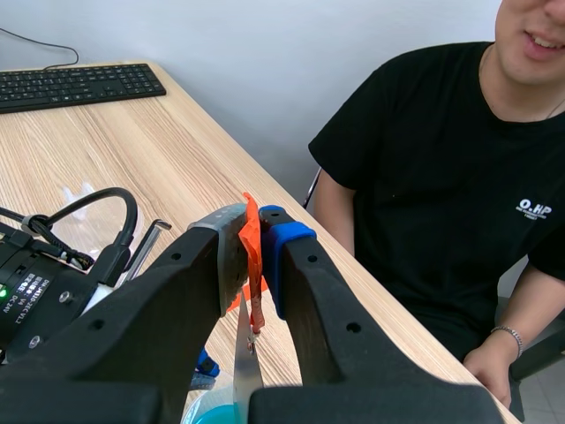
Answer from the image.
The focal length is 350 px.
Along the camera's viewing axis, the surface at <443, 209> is 23.9 in out.
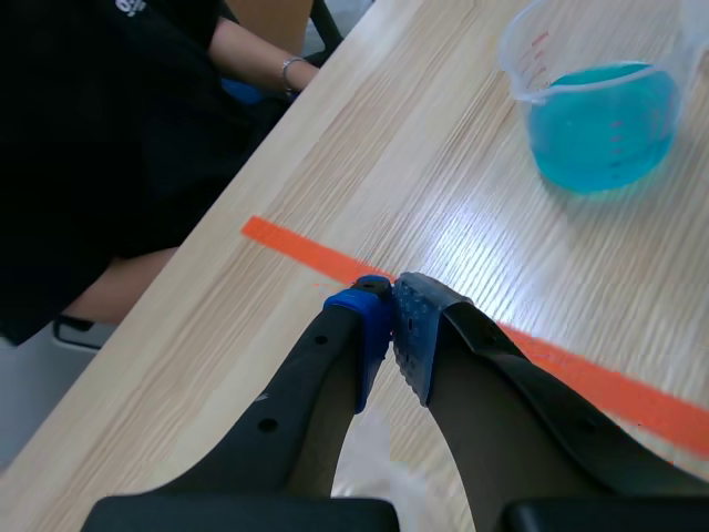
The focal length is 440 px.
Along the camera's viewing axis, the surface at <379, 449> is 9.5 in out.
